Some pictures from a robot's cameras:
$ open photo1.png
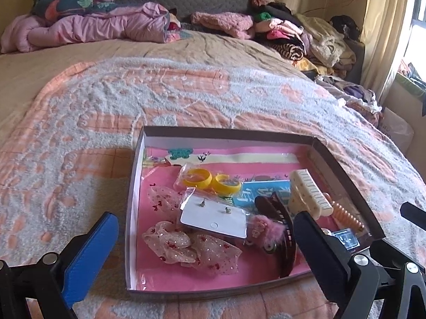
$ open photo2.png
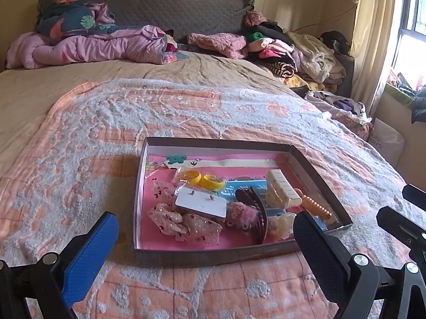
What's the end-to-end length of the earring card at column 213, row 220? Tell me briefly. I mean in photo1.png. 6.7 cm, roughly.
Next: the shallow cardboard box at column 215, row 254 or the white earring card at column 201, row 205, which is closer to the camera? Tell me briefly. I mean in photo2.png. Going with the shallow cardboard box.
